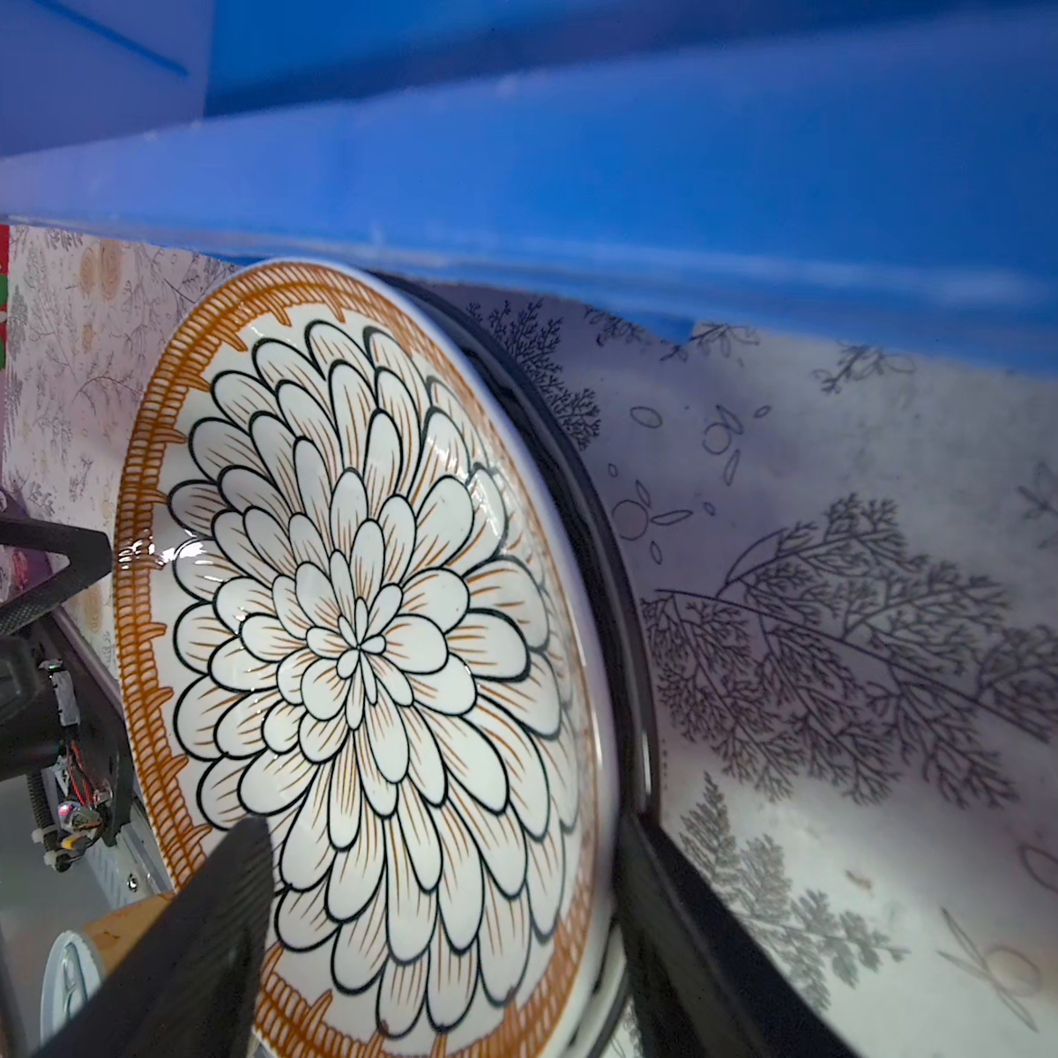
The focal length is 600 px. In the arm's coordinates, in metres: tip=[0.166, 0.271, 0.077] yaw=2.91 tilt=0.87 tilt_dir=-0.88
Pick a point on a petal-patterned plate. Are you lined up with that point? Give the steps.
Petal-patterned plate: at (361, 644)
Spot straight below the gripper: (583, 767)
Gap right in the image ≈ -0.079 m
Gap up in the image ≈ 0.014 m
Image right, in the arm's axes = (cos(yaw), sin(yaw)) = (cos(2.91), sin(2.91)) = (-0.973, 0.230)
Image up, in the arm's axes = (-sin(yaw), cos(yaw)) = (-0.230, -0.973)
Move = gap right · image right + gap up · image up = -0.079 · (-0.973, 0.230) + 0.014 · (-0.230, -0.973) = (0.074, -0.032) m
New position = tip + move = (0.166, 0.271) + (0.074, -0.032) = (0.240, 0.239) m
Distance to move = √(0.074² + (-0.032)²) = 0.081 m
Lined up (within 0.02 m)? 0.081 ≥ 0.02, so no
